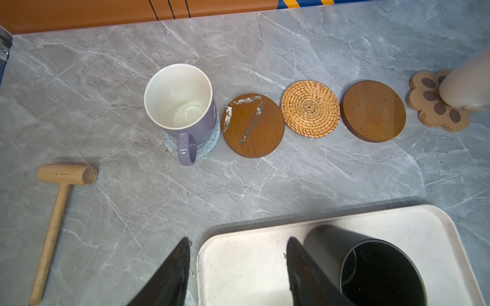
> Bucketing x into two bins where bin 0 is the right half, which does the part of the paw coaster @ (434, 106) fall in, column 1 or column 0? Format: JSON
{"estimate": "column 0"}
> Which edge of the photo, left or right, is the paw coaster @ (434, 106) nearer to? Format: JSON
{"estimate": "right"}
